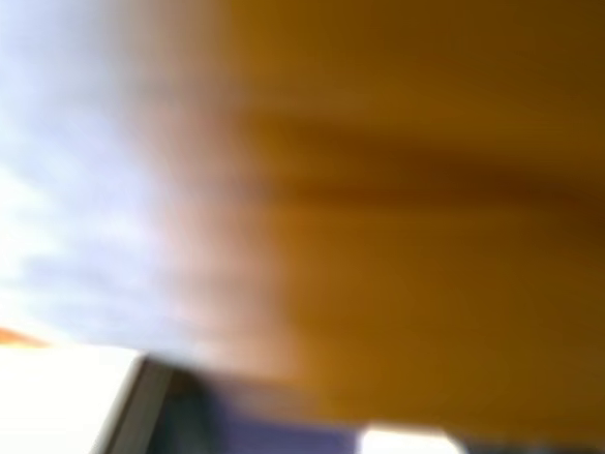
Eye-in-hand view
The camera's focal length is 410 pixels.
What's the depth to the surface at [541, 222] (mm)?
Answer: 90 mm
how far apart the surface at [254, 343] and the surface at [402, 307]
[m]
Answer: 0.043 m
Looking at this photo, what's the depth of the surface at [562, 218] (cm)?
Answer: 8.9 cm
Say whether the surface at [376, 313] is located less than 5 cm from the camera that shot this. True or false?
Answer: false
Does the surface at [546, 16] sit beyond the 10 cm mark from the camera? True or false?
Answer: false
